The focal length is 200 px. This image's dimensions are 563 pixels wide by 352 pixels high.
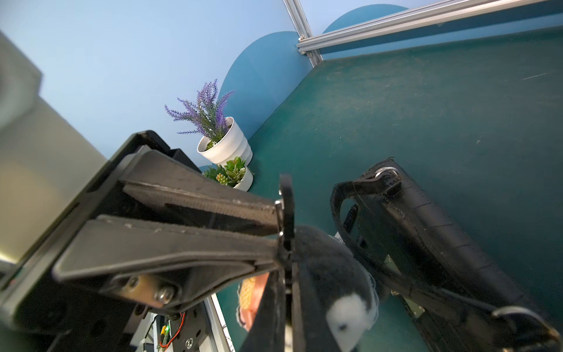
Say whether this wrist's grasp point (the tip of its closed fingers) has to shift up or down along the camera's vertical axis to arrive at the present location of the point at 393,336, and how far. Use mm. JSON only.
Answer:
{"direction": "down", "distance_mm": 121}

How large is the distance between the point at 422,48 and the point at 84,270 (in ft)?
2.313

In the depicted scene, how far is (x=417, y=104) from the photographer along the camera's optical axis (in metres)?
0.409

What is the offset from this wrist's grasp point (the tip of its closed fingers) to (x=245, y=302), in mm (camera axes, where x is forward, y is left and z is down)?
(13, 19, 16)

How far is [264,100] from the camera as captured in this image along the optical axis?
30.47 inches

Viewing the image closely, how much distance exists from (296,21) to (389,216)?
31.56 inches

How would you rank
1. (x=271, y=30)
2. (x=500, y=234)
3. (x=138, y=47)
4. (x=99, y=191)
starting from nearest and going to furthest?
(x=99, y=191), (x=500, y=234), (x=138, y=47), (x=271, y=30)

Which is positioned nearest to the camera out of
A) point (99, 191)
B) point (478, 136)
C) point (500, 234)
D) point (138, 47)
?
point (99, 191)

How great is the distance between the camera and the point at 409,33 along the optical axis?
524 mm

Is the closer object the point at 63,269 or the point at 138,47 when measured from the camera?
the point at 63,269

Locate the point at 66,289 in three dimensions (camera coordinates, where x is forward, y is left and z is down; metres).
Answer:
(0.074, 0.080, 0.041)

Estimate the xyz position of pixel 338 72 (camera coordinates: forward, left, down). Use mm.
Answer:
(683, -202, -319)

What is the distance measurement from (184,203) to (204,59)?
0.669 meters

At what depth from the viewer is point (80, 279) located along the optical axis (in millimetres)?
72

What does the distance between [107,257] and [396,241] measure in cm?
19.0

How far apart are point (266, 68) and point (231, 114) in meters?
0.209

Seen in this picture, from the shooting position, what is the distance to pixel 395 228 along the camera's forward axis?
0.167 meters

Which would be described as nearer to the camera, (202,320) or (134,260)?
(134,260)

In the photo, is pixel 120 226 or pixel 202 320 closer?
pixel 120 226

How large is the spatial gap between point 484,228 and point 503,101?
22.3 cm

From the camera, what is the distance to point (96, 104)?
532 millimetres

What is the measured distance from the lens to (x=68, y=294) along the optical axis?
0.246 feet

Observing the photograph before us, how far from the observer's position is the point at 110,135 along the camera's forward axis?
566 millimetres

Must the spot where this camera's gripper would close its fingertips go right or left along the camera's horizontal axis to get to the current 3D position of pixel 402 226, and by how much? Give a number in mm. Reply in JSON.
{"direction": "right", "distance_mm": 99}

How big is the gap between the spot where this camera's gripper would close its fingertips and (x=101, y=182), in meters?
0.104

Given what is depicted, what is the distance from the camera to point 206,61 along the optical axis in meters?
0.636

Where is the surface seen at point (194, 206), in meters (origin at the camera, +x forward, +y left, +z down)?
(0.095, 0.041, 0.016)
